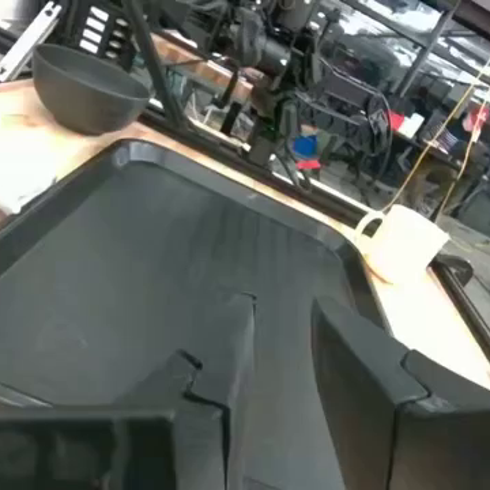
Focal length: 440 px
Along the line the hand is pointing, how far ahead of the fingertips does the tray near column 129, row 259 lie? -> Approx. 25.8 cm
Is the tray near column 129, row 259 on the left or right of the gripper as seen in the photo? -> Left
